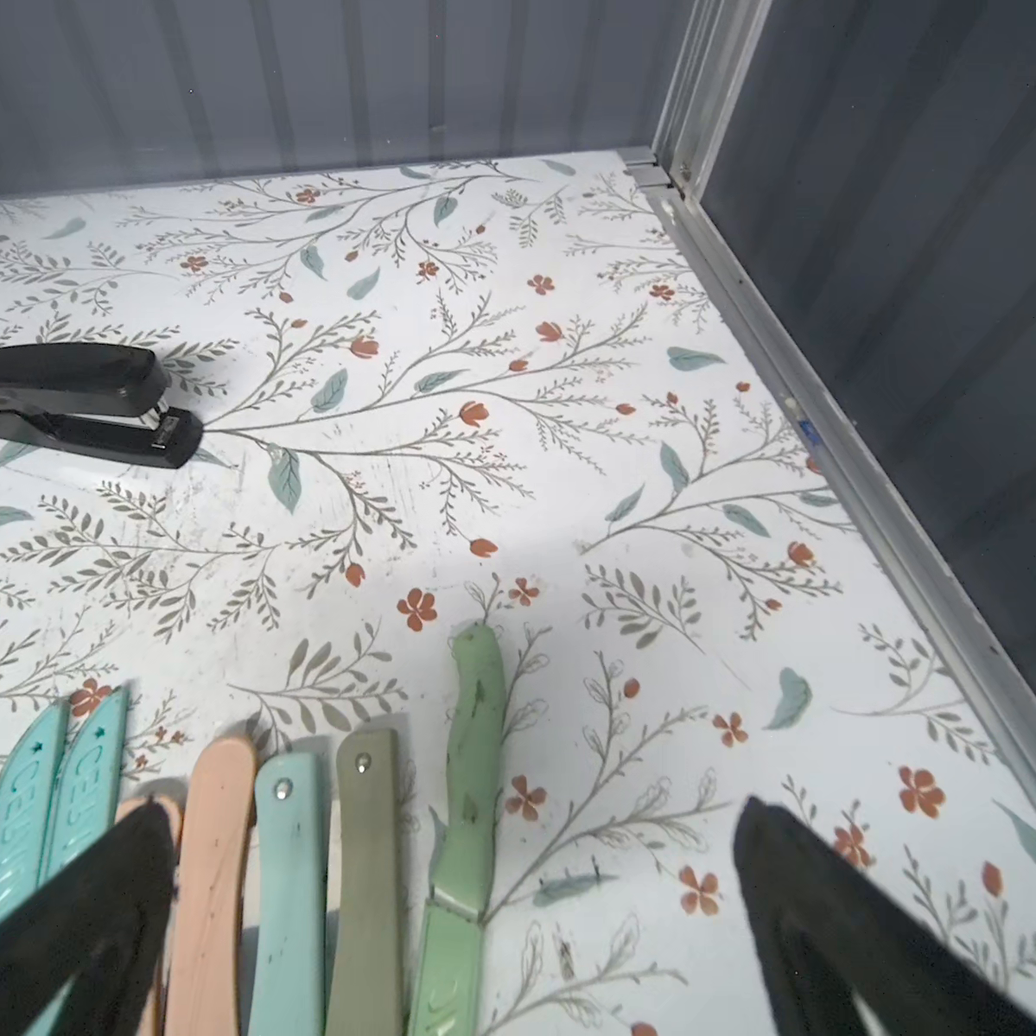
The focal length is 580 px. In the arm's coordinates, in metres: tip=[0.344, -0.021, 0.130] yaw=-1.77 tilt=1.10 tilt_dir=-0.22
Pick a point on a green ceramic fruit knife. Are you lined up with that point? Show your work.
Green ceramic fruit knife: at (448, 976)
Going straight down, the gripper lands at: (451, 901)
Gap right in the image ≈ 0.001 m
Gap up in the image ≈ -0.018 m
Image right, in the arm's axes = (cos(yaw), sin(yaw)) = (cos(-1.77), sin(-1.77)) = (-0.198, -0.980)
Image up, in the arm's axes = (-sin(yaw), cos(yaw)) = (0.980, -0.198)
Move = gap right × image right + gap up × image up = 0.001 × (-0.198, -0.980) + (-0.018) × (0.980, -0.198) = (-0.018, 0.003) m
Target = tip + move = (0.344, -0.021) + (-0.018, 0.003) = (0.326, -0.018) m
Distance to move = √((-0.018)² + 0.003²) = 0.018 m
Lined up (within 0.02 m)? 0.018 < 0.02, so yes
